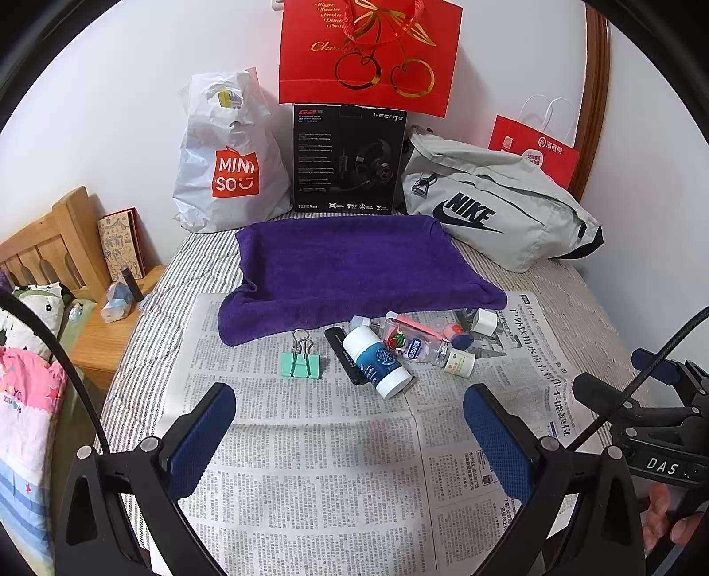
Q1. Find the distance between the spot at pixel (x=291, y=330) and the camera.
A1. 12.8 in

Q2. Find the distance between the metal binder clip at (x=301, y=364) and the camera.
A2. 11.2 in

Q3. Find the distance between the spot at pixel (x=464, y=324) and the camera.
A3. 13.9 in

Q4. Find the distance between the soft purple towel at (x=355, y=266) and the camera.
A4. 16.3 in

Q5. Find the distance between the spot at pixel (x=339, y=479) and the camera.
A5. 8.1 in

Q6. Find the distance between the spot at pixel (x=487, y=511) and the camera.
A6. 7.1 in

